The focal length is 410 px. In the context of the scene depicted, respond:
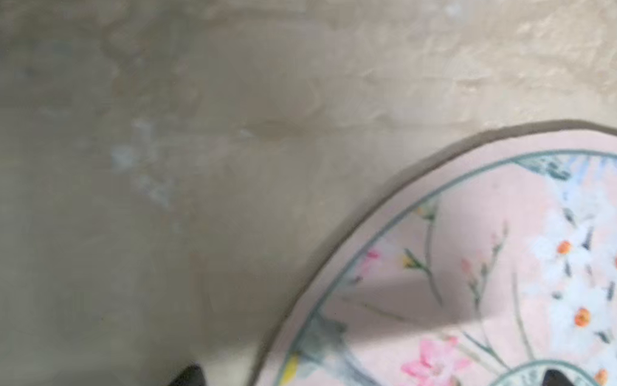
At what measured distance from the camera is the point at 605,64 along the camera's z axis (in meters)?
0.092

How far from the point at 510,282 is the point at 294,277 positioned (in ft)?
0.182

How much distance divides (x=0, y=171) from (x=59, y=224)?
14 millimetres

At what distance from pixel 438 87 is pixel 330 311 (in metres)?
0.056

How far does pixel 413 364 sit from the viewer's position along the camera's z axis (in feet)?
0.333

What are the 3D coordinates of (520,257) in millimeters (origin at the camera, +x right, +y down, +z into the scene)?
(55, 16, 99)

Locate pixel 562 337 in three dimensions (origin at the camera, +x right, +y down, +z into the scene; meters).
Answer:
(0.070, 0.038, 0.104)

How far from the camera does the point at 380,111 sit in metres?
0.092

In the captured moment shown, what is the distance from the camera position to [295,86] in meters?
0.091

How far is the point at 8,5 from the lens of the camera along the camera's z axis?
0.288 ft

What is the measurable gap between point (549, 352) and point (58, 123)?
0.415ft

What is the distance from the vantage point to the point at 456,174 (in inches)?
3.75

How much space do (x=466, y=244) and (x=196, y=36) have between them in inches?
2.99

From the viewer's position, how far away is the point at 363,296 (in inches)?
3.86

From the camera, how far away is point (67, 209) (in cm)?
9.3

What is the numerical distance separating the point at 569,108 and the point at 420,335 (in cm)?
6.7

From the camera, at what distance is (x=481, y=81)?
3.63 inches

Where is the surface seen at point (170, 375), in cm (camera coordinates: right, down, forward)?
(-2.8, 3.6, 9.8)
